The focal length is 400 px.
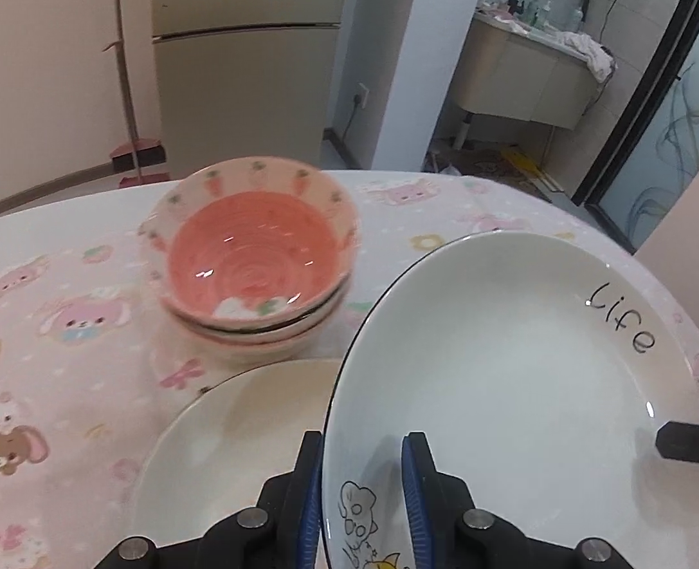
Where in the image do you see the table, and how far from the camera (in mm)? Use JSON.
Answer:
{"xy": [96, 405], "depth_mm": 219}

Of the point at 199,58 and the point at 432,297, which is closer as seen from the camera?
the point at 432,297

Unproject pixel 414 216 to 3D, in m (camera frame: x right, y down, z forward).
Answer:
(0.065, -0.070, 0.396)

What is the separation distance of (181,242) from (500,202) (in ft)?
1.200

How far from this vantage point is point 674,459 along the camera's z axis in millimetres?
126

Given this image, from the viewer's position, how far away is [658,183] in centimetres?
148.6

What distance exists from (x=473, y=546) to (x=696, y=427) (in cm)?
15.3

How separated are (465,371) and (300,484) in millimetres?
85

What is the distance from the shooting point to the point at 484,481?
0.424 ft

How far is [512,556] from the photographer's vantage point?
0.190ft

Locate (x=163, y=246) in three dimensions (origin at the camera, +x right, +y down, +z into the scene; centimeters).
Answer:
(-11.0, -2.6, 21.7)

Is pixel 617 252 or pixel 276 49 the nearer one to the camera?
pixel 617 252

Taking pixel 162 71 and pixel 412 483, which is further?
pixel 162 71

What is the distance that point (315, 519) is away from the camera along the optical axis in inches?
3.28

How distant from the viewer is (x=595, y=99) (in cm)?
157.8

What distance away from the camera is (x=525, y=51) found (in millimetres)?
1247

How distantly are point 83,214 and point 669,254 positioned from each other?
2.745 feet

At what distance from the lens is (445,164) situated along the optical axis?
1900 millimetres
